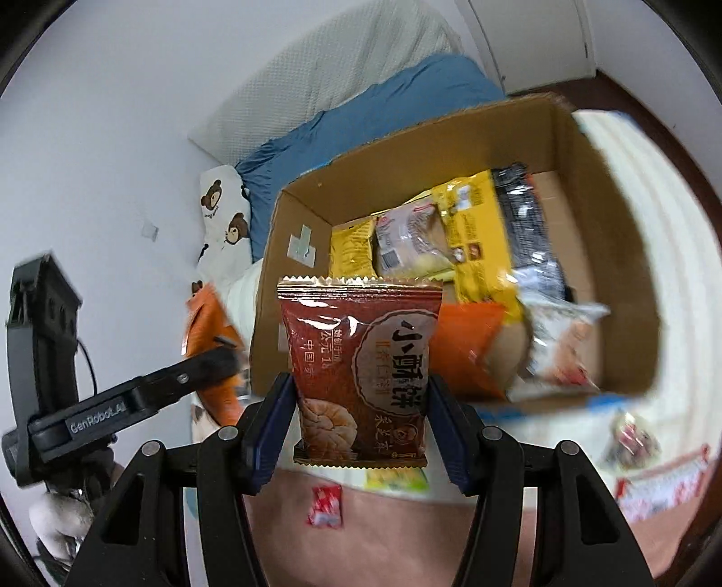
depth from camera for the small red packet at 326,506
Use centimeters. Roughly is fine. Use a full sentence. The distance from the camera to the small red packet at 326,506 is 32 centimeters.
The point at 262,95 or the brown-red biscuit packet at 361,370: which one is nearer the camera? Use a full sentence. Between the point at 262,95 and the brown-red biscuit packet at 361,370, the one that comes first in depth is the brown-red biscuit packet at 361,370.
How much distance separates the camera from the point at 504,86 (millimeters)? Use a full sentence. From the viewpoint of this photo, the point at 504,86 is 1191 millimeters away.
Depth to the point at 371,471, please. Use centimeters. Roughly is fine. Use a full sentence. The point at 371,471 has a depth from the camera of 31 centimeters.
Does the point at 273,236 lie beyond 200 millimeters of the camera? yes
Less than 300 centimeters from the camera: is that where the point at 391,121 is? yes
